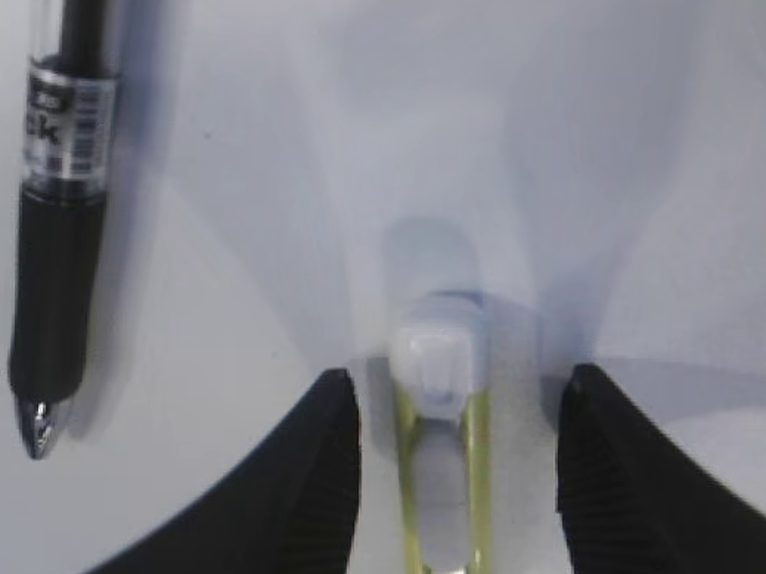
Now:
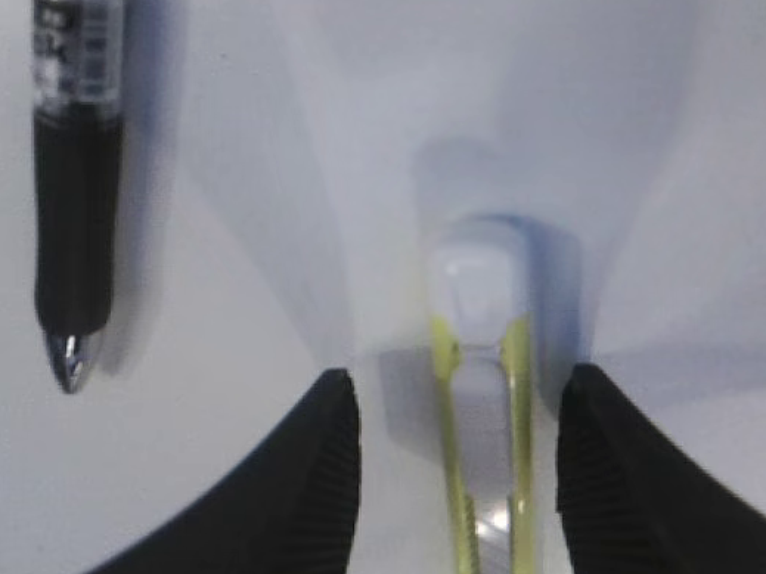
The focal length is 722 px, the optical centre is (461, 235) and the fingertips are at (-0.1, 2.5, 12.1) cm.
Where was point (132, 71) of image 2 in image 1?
[119, 147]
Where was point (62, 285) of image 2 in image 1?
[37, 353]
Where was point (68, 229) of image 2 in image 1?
[47, 298]
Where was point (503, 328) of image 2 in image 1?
[463, 402]
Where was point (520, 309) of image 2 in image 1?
[480, 382]
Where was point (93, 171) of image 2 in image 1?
[75, 243]
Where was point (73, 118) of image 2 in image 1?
[59, 194]
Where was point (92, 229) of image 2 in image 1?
[70, 298]
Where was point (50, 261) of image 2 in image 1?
[27, 330]
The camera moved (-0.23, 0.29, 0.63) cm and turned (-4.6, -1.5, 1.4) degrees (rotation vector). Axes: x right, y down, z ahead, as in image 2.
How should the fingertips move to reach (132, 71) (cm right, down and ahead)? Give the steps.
In image 1: (119, 147)
Lens distortion: small
Corrected for the turn = (119, 147) rotated by (4.6, 1.5, -1.4) degrees = (135, 97)
Parallax in y = 97 - 71 = 26 px
Pixels from centre = 97 - 235 = -138 px
Depth = (focal length * move down - pixels from centre * move ahead) / parallax = (722 * 0.29 - (-138) * 0.63) / 26 = (209.38 - (-86.94)) / 26 = 296.32 / 26 = 11.4 cm
Right of the camera = (x - centre x) * depth / focal length = (132 - 461) * 11.4 / 722 = -5.2 cm
Down from the camera = (y - centre y) * depth / focal length = (71 - 235) * 11.4 / 722 = -2.6 cm
From the fingertips = (right, down, depth) - fingertips = (-5.2, -2.6, 11.4) - (-0.1, 2.5, 12.1) = (-5.1, -5.1, -0.7) cm
Between the fingers? no
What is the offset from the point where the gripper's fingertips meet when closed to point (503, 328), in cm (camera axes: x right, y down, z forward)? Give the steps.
In image 1: (463, 402)
Lens distortion: small
Corrected for the turn = (463, 402) rotated by (4.6, 1.5, -1.4) degrees = (485, 342)
Parallax in x = 485 - 503 = -18 px
Pixels from centre = 485 - 461 = 24 px
Depth = (focal length * move right - pixels from centre * move ahead) / parallax = (722 * (-0.23) - 24 * 0.63) / (-18) = (-166.06 - 15.12) / (-18) = -181.18 / (-18) = 10.1 cm
Right of the camera = (x - centre x) * depth / focal length = (503 - 461) * 10.1 / 722 = 0.6 cm
Down from the camera = (y - centre y) * depth / focal length = (328 - 235) * 10.1 / 722 = 1.3 cm
From the fingertips = (right, down, depth) - fingertips = (0.6, 1.3, 10.1) - (-0.1, 2.5, 12.1) = (0.7, -1.2, -2.0) cm
Between the fingers? no
